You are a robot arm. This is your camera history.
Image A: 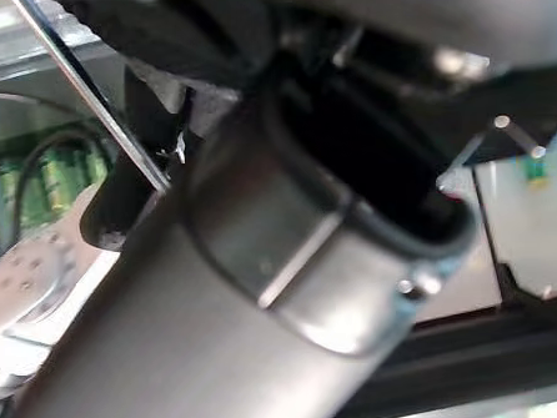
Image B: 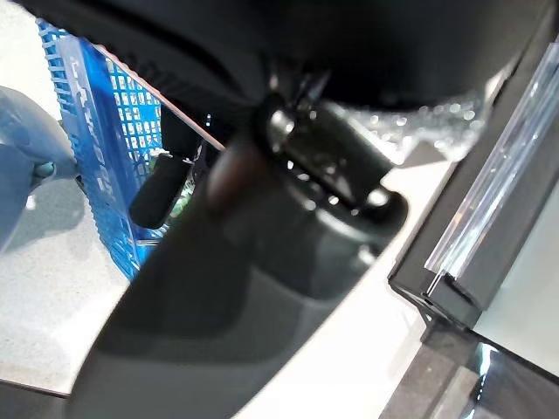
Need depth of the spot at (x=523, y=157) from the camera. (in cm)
71.3 centimeters

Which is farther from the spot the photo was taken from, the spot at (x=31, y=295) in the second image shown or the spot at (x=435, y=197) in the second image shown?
the spot at (x=435, y=197) in the second image shown

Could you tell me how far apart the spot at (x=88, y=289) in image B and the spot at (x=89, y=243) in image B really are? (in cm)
8.8 centimeters

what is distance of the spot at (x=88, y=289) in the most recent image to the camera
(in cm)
47.2 centimeters

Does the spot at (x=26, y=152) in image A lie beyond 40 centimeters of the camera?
yes

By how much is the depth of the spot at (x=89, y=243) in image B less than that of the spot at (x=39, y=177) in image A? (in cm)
12.9 centimeters

